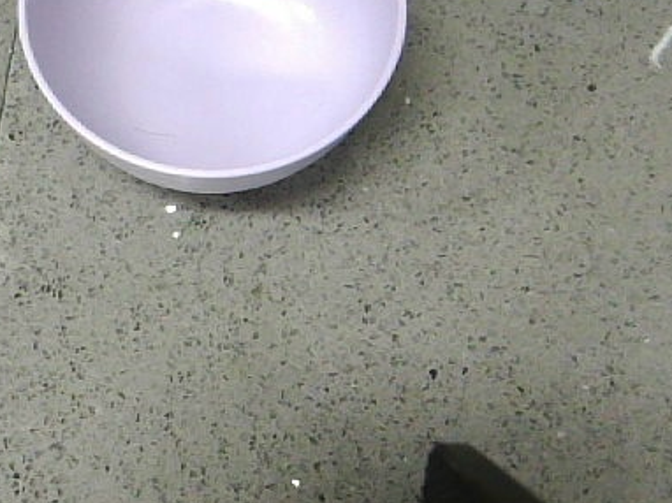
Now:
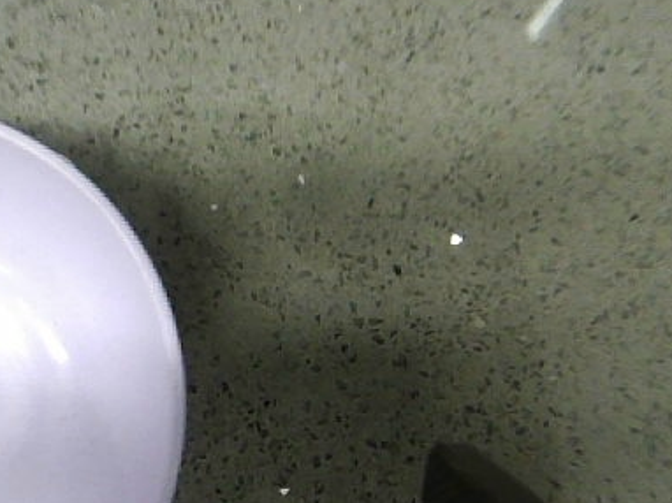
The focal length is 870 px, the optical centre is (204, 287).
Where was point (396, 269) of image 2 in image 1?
[536, 49]
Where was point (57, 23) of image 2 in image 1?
out of view
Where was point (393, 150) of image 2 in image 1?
out of view
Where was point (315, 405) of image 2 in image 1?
[469, 121]
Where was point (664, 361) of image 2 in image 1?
out of view
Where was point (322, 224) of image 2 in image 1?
[488, 15]
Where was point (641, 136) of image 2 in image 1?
out of view
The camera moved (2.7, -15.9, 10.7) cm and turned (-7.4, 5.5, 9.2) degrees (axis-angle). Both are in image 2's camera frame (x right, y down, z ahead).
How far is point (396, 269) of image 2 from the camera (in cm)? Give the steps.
Same point in image 1: (536, 49)
Lens distortion: small
With the camera's turn undone = (536, 49) rotated by (7.4, -5.5, -9.2) degrees = (406, -113)
Disparity in y = -113 - 269 = -382 px
Pixels from centre = -113 - 287 = -400 px
Depth = (focal length * move down - pixels from centre * move ahead) / disparity = (870 * (-15.9) - (-400) * 10.7) / (-382) = (-13833 - (-4280)) / (-382) = -9553 / (-382) = 25.0 cm
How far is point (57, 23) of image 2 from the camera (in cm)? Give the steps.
Same point in image 1: out of view, so can't triangulate
Depth by eye ~ 26.0 cm
